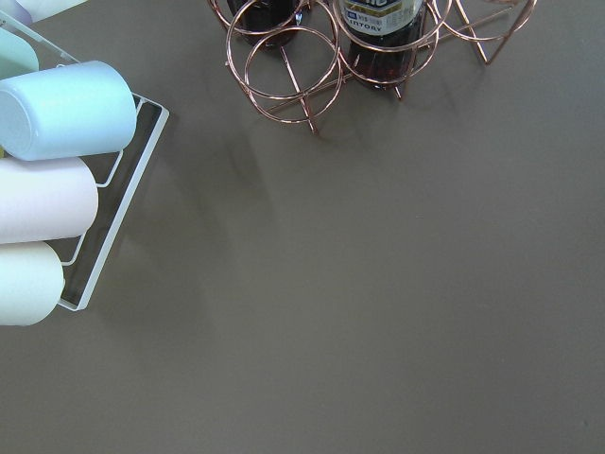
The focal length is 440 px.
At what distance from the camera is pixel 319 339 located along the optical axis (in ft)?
1.403

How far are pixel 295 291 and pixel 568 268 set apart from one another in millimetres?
255

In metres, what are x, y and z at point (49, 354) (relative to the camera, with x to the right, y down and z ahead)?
(-0.266, 0.131, 0.461)

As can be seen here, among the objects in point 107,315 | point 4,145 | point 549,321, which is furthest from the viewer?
point 107,315

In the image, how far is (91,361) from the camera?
0.455 metres

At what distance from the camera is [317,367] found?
42.6 centimetres

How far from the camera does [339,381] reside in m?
0.423

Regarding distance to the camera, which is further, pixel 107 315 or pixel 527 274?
pixel 107 315

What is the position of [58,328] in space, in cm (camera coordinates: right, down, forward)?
(-25.8, 10.4, 46.2)

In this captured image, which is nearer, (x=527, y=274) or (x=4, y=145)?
(x=4, y=145)

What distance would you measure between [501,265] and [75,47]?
19.60 inches

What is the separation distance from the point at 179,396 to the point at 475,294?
1.007ft

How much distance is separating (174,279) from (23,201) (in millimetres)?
164

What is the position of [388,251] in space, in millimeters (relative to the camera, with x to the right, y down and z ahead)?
(83, 21, 424)

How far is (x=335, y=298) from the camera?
428 mm

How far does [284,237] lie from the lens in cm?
43.8

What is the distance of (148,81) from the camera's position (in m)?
0.466

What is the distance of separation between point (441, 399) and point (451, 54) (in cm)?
33.0

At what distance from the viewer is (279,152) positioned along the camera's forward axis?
44.4 centimetres

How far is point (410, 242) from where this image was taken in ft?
1.386

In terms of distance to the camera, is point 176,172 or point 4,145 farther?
point 176,172

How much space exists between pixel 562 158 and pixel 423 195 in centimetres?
13.1

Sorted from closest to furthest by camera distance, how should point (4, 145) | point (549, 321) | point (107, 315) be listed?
point (4, 145), point (549, 321), point (107, 315)
